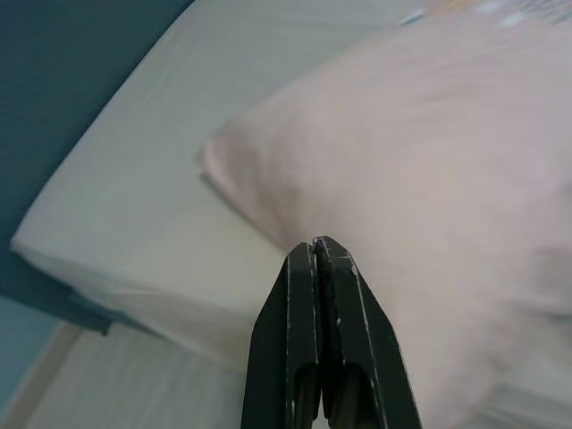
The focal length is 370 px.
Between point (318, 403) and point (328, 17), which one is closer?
point (318, 403)

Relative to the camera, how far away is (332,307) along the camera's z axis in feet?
0.246

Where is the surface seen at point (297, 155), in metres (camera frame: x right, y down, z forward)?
(0.006, -0.053, 0.330)

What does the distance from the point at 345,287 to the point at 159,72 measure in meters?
0.829

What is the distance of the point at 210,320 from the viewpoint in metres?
0.435

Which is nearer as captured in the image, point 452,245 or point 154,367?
point 452,245

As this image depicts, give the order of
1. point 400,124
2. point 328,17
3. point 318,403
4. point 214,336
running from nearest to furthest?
point 318,403, point 400,124, point 214,336, point 328,17

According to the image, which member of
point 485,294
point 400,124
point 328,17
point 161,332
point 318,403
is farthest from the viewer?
point 328,17

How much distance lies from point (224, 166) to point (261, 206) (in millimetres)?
77

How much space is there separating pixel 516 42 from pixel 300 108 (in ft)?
0.635

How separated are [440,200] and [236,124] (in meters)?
0.255

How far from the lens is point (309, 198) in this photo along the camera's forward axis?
1.009 ft

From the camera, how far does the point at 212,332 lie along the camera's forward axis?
0.447 metres

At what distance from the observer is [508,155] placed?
0.257 meters

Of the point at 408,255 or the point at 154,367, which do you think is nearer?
the point at 408,255

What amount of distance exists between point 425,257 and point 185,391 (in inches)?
28.87

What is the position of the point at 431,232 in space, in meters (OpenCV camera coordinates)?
(0.095, 0.013, 0.244)

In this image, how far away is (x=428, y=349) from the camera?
226mm

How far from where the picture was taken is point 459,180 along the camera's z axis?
255 mm

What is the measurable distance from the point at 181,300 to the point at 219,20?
68.6 centimetres

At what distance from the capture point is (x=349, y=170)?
29.1cm

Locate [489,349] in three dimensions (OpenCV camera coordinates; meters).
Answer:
(0.125, 0.085, 0.226)

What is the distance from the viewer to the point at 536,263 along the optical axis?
0.233 metres
